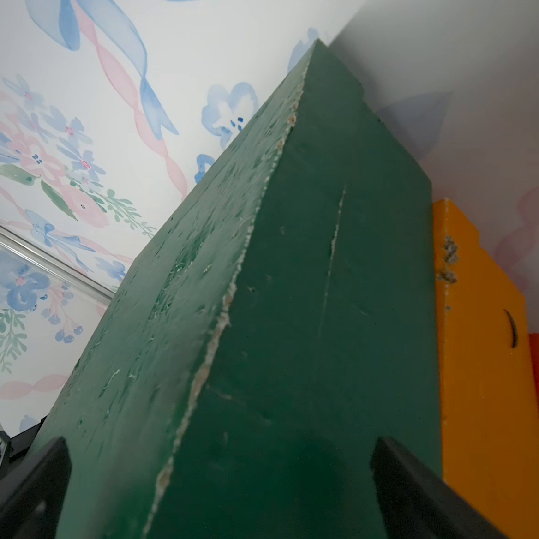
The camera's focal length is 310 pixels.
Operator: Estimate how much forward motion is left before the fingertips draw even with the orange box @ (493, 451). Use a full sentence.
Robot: The orange box @ (493, 451) lies ahead of the gripper tips, along the gripper axis, by 4.2 centimetres.
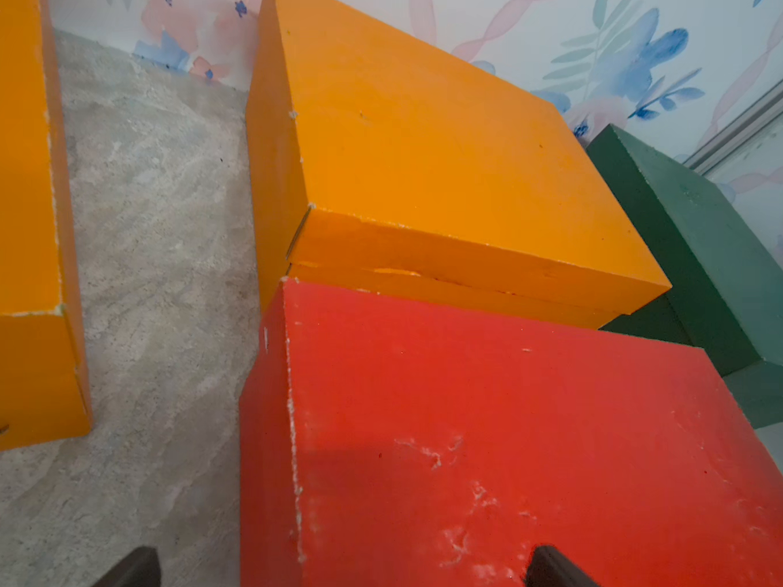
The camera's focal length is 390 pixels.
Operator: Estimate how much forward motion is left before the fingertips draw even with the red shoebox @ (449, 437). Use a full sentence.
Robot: The red shoebox @ (449, 437) lies ahead of the gripper tips, along the gripper axis, by 6.4 centimetres.
